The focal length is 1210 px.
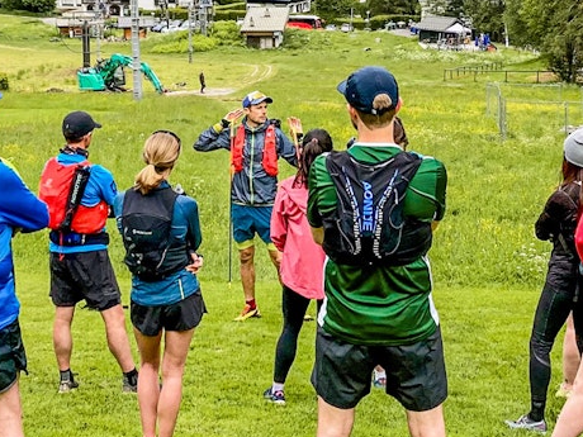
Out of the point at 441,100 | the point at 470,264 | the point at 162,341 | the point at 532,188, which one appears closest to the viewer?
the point at 162,341

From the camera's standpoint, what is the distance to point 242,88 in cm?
6745

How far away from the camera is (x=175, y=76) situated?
77.3m

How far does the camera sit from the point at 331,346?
621 centimetres

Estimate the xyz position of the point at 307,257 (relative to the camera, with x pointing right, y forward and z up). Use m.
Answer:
(0.12, 9.45, -0.30)

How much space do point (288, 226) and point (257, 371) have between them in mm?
1628

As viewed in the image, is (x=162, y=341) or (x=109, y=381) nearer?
(x=162, y=341)

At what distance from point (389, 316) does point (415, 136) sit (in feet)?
84.2

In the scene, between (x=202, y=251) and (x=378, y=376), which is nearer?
(x=378, y=376)

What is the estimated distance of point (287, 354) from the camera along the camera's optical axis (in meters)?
9.53

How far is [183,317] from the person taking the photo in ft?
26.3

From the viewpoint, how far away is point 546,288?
29.3ft

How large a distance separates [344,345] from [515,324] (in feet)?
23.0

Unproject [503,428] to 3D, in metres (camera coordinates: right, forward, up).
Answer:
(1.57, 9.21, -1.55)

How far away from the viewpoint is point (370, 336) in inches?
240

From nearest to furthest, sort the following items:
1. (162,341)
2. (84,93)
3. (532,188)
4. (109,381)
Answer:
(162,341)
(109,381)
(532,188)
(84,93)

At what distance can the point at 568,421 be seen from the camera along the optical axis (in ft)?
25.2

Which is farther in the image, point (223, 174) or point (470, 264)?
point (223, 174)

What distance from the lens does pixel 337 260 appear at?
6109 mm

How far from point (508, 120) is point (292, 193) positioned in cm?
2874

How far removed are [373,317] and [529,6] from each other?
75.4 metres

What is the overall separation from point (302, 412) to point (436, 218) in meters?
3.50

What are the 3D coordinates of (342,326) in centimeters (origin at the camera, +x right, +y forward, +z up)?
(25, 614, -53)
